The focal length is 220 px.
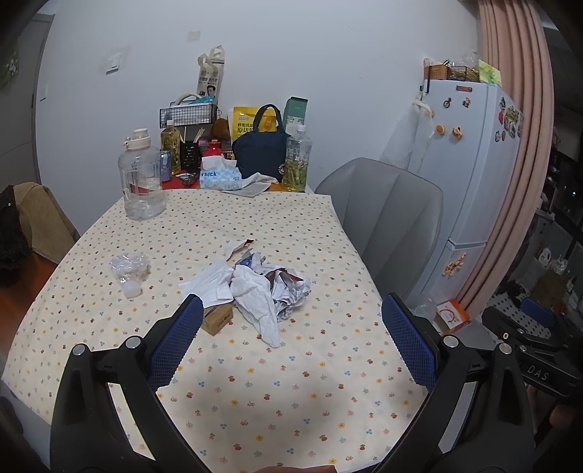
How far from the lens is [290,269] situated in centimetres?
33.0

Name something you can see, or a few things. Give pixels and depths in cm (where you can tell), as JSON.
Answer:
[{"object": "small brown cardboard box", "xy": [218, 317], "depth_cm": 26.3}, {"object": "flowered tablecloth", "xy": [292, 393], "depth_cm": 20.7}, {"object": "crushed clear plastic bottle", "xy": [129, 269]}, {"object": "large water jug", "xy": [142, 182]}]

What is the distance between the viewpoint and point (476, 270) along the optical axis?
1087 millimetres

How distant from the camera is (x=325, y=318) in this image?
0.315 m

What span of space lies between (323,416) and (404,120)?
1.393m

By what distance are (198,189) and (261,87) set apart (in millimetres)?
648

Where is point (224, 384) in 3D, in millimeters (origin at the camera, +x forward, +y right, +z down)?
(205, -76, 174)

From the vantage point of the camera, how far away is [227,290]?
0.962 feet

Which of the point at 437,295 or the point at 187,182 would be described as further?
the point at 437,295

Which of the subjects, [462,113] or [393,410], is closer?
[393,410]

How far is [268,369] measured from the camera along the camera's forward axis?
0.765 ft

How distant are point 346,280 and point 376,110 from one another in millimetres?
1082

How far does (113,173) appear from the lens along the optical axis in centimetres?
95.0

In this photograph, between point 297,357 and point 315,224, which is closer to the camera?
point 297,357

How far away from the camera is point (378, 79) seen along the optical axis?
37.60 inches

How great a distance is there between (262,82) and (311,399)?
1.169 metres

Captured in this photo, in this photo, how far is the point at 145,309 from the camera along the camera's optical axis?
0.890 ft

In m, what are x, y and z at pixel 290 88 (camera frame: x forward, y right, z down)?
(0.944, -0.006, -0.712)
